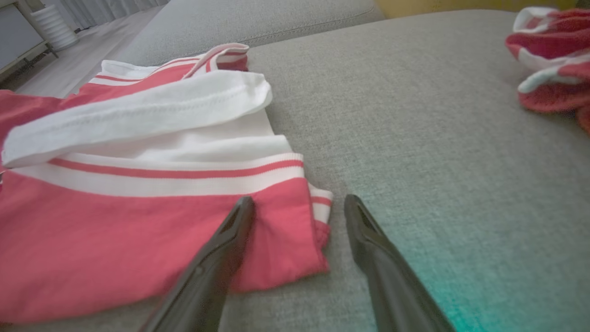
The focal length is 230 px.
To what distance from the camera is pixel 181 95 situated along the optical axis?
4.99 inches

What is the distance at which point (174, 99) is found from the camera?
0.12m

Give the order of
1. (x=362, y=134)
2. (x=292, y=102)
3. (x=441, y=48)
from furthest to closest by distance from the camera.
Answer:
(x=441, y=48), (x=292, y=102), (x=362, y=134)

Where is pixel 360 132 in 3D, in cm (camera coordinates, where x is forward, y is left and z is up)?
(12.4, -3.5, 2.8)

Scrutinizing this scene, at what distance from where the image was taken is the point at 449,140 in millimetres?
112

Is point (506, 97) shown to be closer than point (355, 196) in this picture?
No

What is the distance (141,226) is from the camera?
96 millimetres

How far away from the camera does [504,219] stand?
8.5cm

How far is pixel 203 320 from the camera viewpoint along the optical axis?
0.205 feet

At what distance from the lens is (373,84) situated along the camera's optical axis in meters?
0.15

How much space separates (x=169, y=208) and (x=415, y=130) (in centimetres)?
12.7

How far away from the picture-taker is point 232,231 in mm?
83

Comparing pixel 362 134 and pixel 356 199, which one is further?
pixel 362 134

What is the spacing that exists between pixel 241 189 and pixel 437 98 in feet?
0.41

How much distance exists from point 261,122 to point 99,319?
114 millimetres

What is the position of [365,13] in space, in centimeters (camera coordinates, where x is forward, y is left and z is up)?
(39.6, -12.4, 30.5)

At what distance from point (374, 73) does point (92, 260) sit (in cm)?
19.0

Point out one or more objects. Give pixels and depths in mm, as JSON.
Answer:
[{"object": "red cloth", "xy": [138, 230], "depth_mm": 95}]
